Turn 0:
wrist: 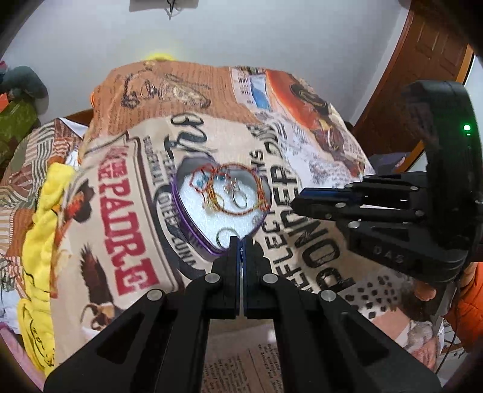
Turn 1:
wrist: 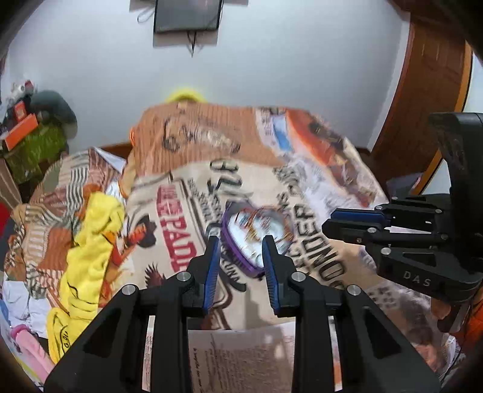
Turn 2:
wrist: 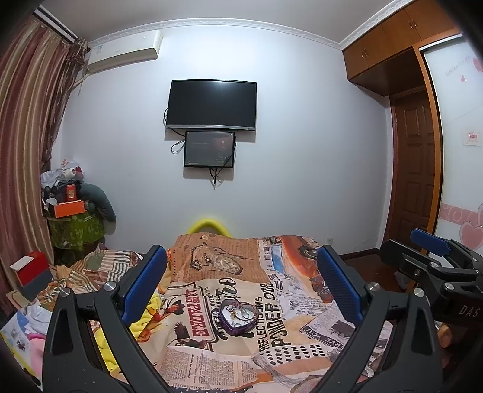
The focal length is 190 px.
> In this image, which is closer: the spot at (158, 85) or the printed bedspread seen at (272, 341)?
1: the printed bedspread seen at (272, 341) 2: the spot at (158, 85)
1
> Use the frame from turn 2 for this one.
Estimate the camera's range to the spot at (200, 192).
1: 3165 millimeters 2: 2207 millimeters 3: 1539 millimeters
3
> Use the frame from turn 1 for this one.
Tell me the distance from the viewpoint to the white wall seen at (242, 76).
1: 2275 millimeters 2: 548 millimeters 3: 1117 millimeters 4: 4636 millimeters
3
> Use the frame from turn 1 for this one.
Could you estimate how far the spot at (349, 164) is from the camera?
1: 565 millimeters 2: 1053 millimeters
1
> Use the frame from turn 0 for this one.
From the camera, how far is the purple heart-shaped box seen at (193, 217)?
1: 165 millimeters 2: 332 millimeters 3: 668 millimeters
1
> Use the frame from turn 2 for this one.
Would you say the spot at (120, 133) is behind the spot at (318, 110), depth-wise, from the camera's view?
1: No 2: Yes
1
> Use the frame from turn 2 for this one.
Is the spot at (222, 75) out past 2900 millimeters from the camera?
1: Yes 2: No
2
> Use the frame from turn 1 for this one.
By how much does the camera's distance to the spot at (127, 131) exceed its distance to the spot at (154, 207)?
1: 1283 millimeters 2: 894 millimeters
2
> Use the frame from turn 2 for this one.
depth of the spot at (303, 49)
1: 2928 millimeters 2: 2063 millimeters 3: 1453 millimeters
3
